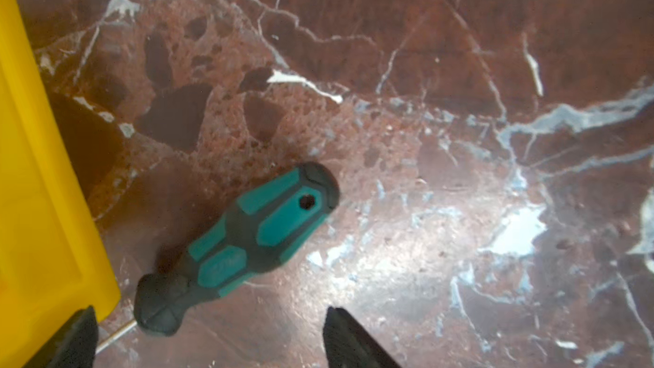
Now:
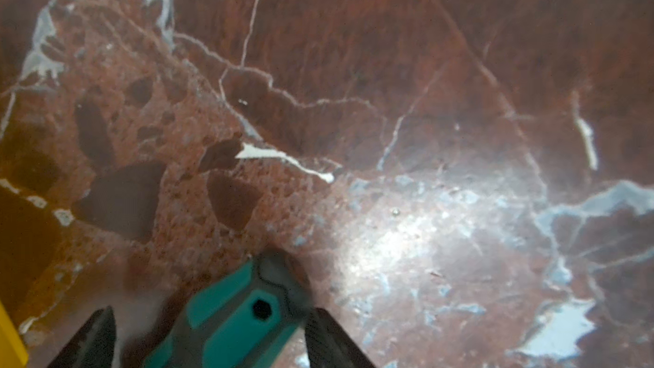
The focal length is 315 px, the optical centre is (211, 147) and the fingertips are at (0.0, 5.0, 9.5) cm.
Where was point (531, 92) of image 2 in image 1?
[492, 33]
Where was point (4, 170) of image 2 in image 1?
[83, 90]
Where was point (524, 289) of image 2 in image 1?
[490, 194]
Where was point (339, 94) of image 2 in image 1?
[348, 32]
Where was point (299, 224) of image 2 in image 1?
[314, 138]
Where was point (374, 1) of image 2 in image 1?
out of view
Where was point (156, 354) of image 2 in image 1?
[204, 240]
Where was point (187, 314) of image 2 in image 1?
[240, 206]
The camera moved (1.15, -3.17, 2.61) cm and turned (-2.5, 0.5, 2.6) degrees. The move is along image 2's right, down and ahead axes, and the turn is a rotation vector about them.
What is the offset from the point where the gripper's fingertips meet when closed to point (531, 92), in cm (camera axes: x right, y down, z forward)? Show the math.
In image 1: (492, 33)
Lens distortion: small
Corrected for the turn = (492, 33) rotated by (2.5, -0.5, -2.6) degrees = (486, 5)
Shift in y = 5 - 92 = -87 px
Pixels from centre = 5 - 147 = -142 px
Depth = (focal length * move down - pixels from centre * move ahead) / shift = (315 * (-3.17) - (-142) * 2.61) / (-87) = (-998.55 - (-370.62)) / (-87) = -627.93 / (-87) = 7.2 cm
Right of the camera = (x - centre x) * depth / focal length = (531 - 211) * 7.2 / 315 = 7.3 cm
Down from the camera = (y - centre y) * depth / focal length = (92 - 147) * 7.2 / 315 = -1.3 cm
Offset = (right, down, depth) - fingertips = (7.3, -1.3, 7.2) - (0.0, 5.0, 9.5) = (7.3, -6.3, -2.3) cm
Between the fingers? no
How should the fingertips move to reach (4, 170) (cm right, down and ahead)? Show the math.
In image 1: (83, 90)
Lens distortion: small
Corrected for the turn = (83, 90) rotated by (2.5, -0.5, -2.6) degrees = (76, 81)
Shift in y = 81 - 170 = -89 px
Pixels from centre = 81 - 147 = -66 px
Depth = (focal length * move down - pixels from centre * move ahead) / shift = (315 * (-3.17) - (-66) * 2.61) / (-89) = (-998.55 - (-172.26)) / (-89) = -826.29 / (-89) = 9.3 cm
Right of the camera = (x - centre x) * depth / focal length = (4 - 211) * 9.3 / 315 = -6.1 cm
Down from the camera = (y - centre y) * depth / focal length = (170 - 147) * 9.3 / 315 = 0.7 cm
Offset = (right, down, depth) - fingertips = (-6.1, 0.7, 9.3) - (0.0, 5.0, 9.5) = (-6.1, -4.3, -0.2) cm
Between the fingers? no
